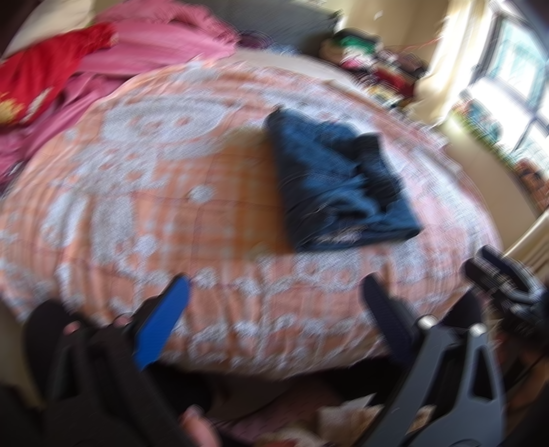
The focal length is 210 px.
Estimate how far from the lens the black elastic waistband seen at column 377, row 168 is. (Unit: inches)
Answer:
8 in
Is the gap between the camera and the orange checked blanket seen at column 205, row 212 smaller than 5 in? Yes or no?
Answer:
no
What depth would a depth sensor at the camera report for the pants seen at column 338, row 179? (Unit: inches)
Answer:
8 in
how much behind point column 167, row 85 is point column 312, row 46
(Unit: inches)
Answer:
45 in
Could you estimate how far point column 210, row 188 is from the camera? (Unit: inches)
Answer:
8 in
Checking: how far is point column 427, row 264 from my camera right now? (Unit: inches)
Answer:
9 in
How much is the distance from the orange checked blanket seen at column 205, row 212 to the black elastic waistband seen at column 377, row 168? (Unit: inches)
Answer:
7 in
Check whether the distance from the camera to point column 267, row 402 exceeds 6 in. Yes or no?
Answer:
yes
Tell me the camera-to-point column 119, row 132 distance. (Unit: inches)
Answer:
10 in
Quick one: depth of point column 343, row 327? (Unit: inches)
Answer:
7 in
